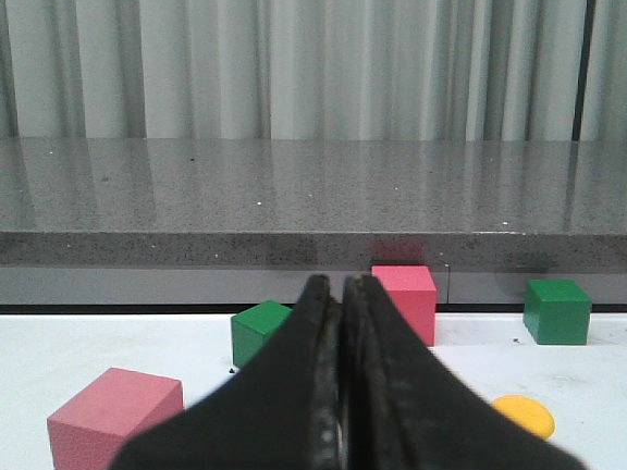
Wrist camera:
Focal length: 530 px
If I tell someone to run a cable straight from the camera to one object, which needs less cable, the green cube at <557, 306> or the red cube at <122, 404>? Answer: the red cube
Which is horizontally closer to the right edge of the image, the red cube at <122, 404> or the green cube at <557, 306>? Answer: the green cube
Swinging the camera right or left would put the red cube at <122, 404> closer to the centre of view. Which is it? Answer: left
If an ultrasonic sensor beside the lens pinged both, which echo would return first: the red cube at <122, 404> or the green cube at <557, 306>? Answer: the red cube
